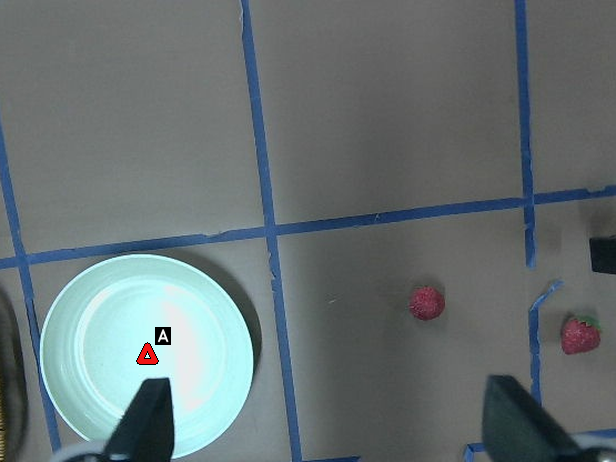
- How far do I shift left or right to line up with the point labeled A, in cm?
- left: 15.5 centimetres
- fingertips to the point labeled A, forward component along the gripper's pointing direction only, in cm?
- 31.8 centimetres
